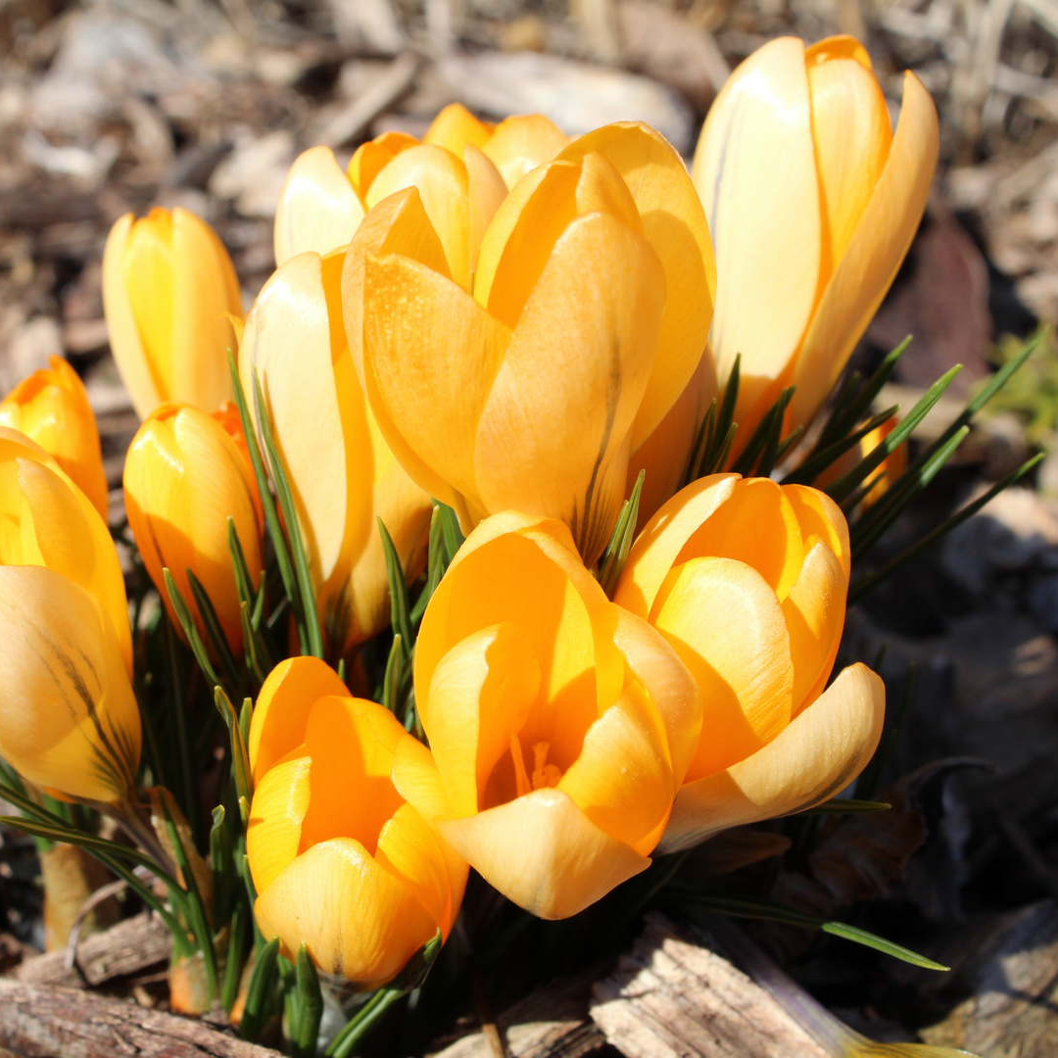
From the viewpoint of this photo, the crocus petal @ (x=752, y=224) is 13.6 cm away.
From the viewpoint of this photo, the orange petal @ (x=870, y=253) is 13.2 cm away.
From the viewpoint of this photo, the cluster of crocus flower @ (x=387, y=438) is 12.2 cm away.
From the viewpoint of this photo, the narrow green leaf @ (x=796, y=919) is 13.9 cm away.
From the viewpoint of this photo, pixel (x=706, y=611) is 11.4 cm away.
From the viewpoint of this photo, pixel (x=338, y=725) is 12.5 cm away.
